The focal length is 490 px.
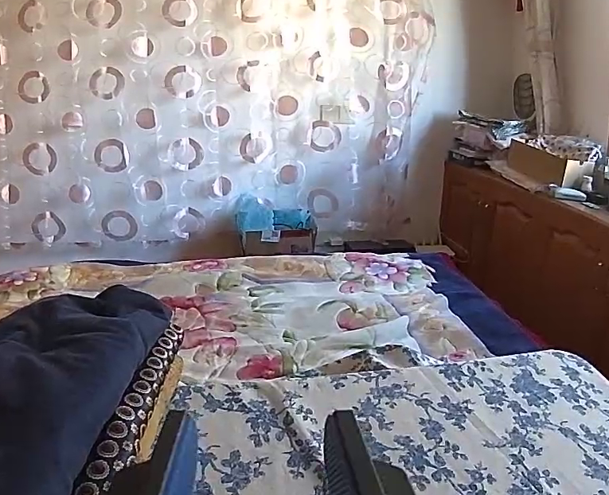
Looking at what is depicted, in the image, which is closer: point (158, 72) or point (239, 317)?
point (239, 317)

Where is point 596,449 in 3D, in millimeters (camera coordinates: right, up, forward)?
(298, -190, 396)

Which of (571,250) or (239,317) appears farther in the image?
(571,250)

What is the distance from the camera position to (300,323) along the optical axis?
3.951ft

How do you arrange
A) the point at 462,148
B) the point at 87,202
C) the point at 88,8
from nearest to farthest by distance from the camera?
the point at 88,8 → the point at 87,202 → the point at 462,148

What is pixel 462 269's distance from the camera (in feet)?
7.548

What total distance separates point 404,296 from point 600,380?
0.854 m

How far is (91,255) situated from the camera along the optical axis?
6.725 feet

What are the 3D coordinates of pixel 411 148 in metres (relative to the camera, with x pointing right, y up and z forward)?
(0.521, 0.483, 2.304)

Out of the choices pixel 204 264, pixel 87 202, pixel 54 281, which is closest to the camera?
pixel 54 281

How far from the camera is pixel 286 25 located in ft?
6.488

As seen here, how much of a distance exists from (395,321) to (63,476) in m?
1.053

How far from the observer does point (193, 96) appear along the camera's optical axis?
1.978m

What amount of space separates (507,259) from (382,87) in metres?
0.941

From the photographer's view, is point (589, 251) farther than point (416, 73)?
No

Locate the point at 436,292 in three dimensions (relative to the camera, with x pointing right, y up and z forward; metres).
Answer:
(0.388, -0.126, 1.396)

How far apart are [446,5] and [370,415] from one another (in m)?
2.247

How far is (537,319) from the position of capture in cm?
176.7

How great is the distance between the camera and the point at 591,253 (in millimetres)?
1485

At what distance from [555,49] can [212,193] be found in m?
1.732

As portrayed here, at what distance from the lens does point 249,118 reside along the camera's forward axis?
2.074 meters

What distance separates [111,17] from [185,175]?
77.4 centimetres

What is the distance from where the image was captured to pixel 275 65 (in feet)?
6.652
